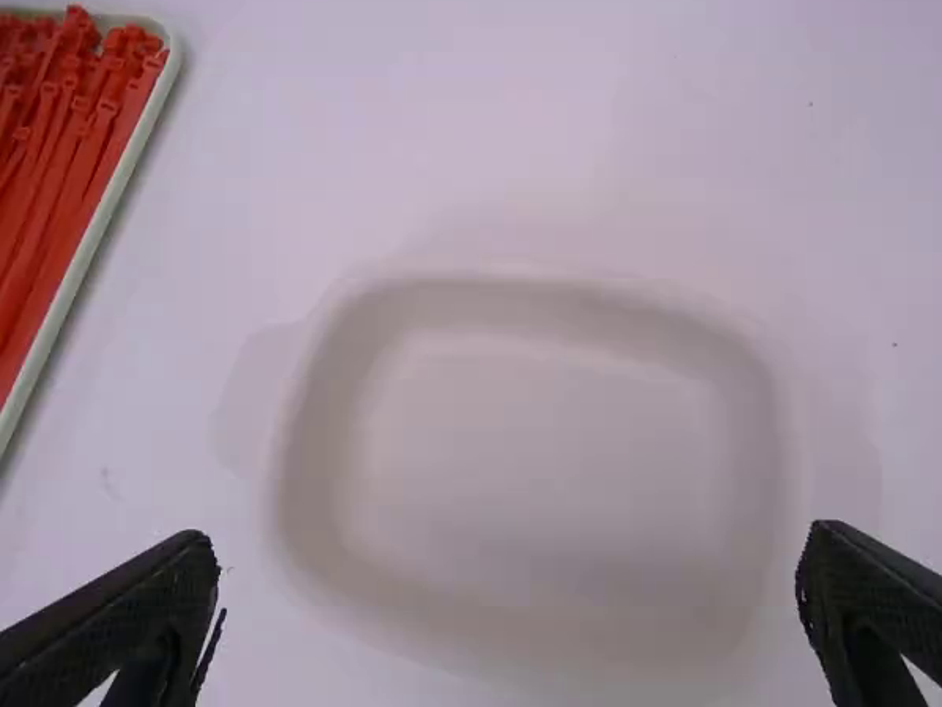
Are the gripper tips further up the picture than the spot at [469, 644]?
Yep.

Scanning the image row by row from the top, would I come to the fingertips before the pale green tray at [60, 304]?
Nope.

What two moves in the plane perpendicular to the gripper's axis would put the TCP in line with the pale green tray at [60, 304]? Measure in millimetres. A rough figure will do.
Left by 219 millimetres, then down by 44 millimetres.

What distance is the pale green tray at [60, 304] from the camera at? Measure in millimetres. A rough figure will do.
299 millimetres.

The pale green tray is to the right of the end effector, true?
Nope.

